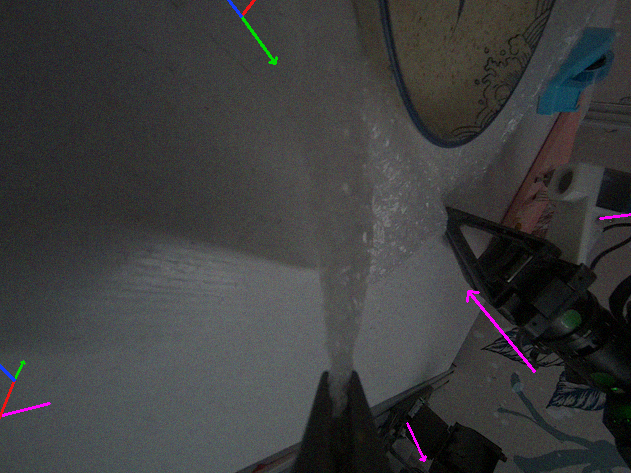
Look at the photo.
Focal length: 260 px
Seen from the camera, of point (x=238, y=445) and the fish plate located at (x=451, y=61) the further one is point (x=238, y=445).
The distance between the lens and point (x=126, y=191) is 92mm.
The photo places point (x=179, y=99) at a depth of 90mm.
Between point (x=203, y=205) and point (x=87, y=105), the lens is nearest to point (x=87, y=105).
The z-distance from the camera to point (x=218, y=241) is 118mm.
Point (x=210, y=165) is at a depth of 104mm.
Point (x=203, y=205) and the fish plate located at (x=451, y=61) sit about 151mm from each other.
